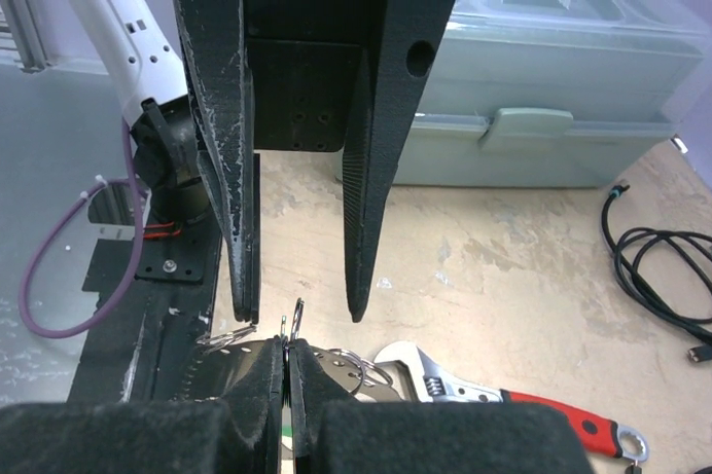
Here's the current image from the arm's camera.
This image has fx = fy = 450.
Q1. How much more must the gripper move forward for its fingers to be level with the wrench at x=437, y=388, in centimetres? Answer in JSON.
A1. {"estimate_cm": 10.7}

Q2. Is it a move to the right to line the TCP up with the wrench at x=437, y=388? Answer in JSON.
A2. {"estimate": true}

